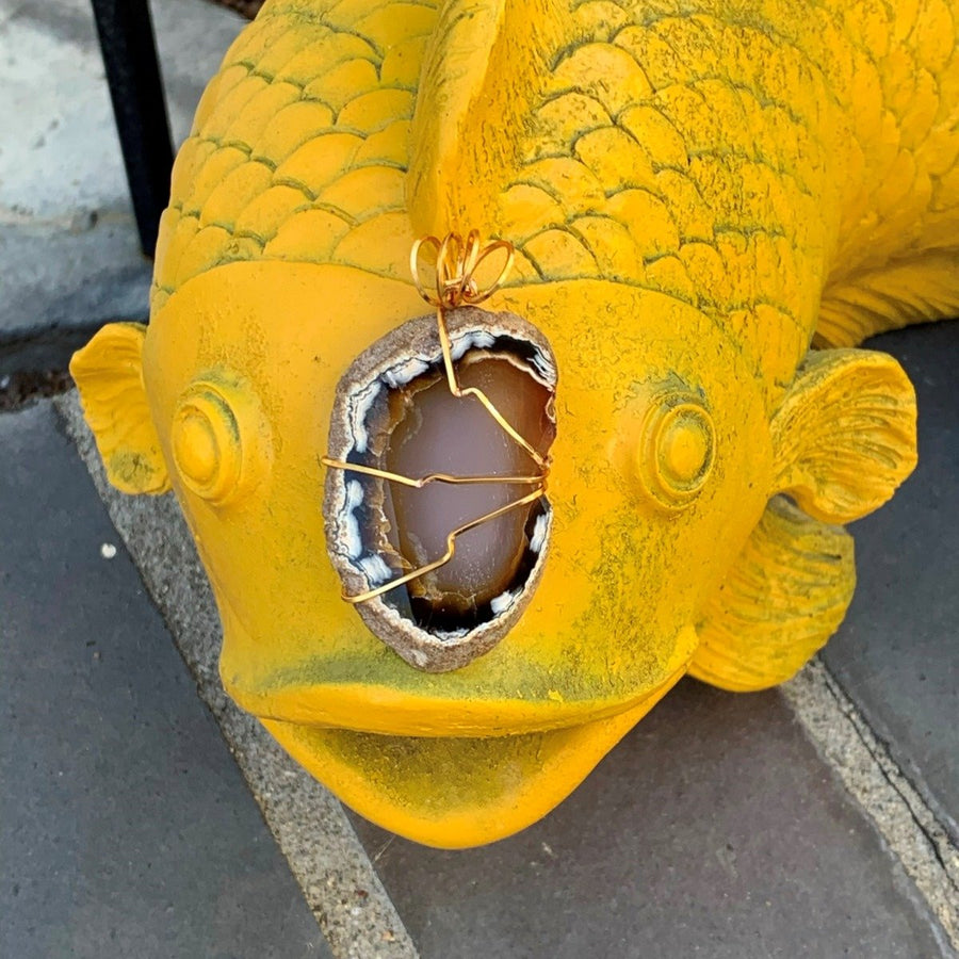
**How far is the brown agate center at (465, 453) to the spot at (926, 5)? Answer in millimeters.**
195 mm.

**Assess if the spot at (323, 99) is at a larger distance from the camera than the gray rough geode rim. Yes or no?**
Yes.

**Of the spot at (506, 694) and the spot at (926, 5), which one is farther from the camera?**
The spot at (926, 5).

**So is the brown agate center further from the camera than 390 mm, would you say? Yes or no?**
No.

**Need depth of the twisted gold wire from the camera. Answer in millimeters.**
289 mm.

**Guess how far the spot at (450, 95) is from the lens. Answer in millimeters.**
294 mm.

**What is the direct line distance between the gray rough geode rim at (336, 483) and the spot at (323, 99)? Answer in millimeters.**
85 mm.

